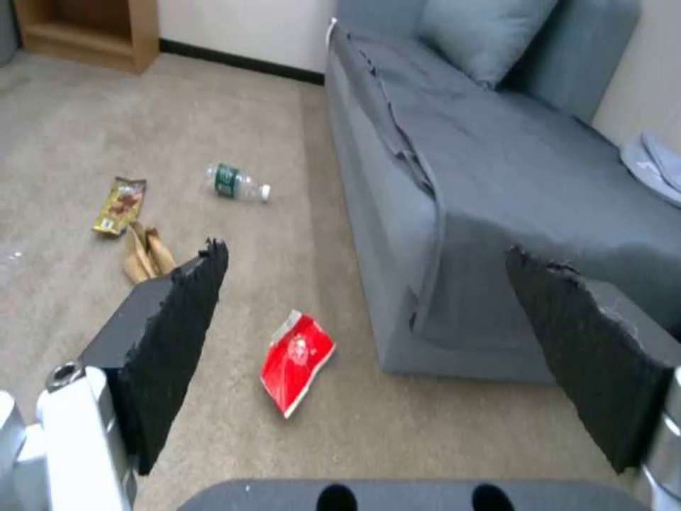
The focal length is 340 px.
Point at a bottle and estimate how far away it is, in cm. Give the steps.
Pixel: (225, 179)
Edge pixels: (206, 173), (269, 197)
Size in pixels = √((269 - 206)² + (197 - 173)²) = 67 px
Physical size ≈ 17.8 cm
Depth = focal length × physical size / size in pixels = 340 × 17.8 / 67 = 90.3 cm
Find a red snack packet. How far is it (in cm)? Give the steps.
Pixel: (301, 348)
Edge pixels: (269, 348), (313, 378)
Size in pixels = √((313 - 269)² + (378 - 348)²) = 53 px
Physical size ≈ 9.3 cm
Depth = focal length × physical size / size in pixels = 340 × 9.3 / 53 = 59.7 cm
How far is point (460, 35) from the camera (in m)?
1.213
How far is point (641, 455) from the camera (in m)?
0.077
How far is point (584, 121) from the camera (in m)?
1.096
